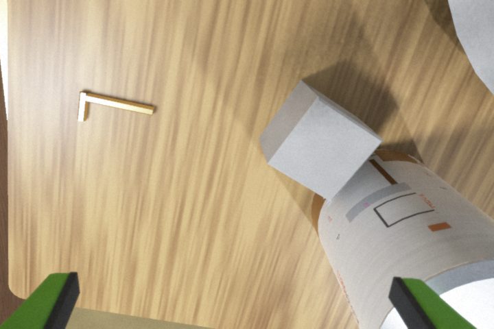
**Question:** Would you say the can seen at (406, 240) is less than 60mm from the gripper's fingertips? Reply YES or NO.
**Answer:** NO

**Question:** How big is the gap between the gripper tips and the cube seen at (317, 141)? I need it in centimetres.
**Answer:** 10.1

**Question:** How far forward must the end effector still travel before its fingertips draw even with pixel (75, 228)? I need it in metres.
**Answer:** 0.132

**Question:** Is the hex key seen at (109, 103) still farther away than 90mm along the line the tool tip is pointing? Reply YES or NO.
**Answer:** YES

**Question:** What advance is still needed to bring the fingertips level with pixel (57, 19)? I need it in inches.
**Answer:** 5.1

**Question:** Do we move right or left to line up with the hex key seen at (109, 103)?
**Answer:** left

